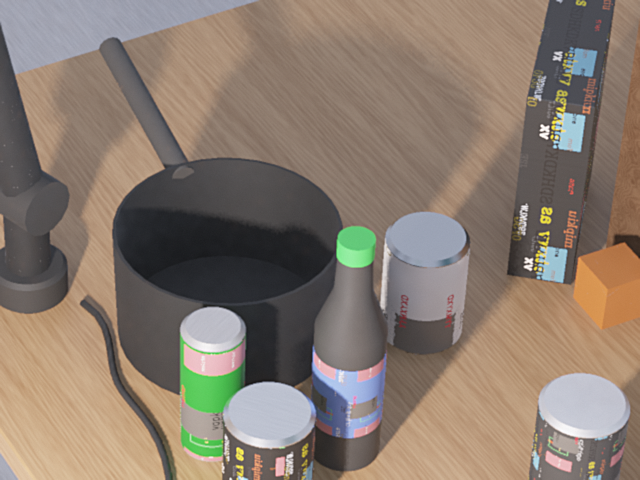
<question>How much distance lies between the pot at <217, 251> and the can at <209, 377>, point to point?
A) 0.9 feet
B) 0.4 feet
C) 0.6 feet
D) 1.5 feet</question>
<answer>A)</answer>
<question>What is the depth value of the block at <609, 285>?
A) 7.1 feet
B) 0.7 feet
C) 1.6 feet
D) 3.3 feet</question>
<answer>A)</answer>
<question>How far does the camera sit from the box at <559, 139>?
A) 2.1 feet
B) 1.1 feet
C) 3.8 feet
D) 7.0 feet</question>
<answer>D)</answer>
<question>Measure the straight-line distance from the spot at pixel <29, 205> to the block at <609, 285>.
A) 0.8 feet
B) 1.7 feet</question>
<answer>B)</answer>
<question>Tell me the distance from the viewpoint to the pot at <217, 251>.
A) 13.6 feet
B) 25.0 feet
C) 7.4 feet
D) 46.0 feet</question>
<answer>C)</answer>
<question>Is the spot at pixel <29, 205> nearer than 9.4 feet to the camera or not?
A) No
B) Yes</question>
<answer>B)</answer>
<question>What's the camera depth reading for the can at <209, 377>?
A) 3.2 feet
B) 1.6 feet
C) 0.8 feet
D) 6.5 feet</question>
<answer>D)</answer>
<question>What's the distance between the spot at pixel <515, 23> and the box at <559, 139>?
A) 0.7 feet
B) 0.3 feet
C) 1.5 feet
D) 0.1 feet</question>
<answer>C)</answer>
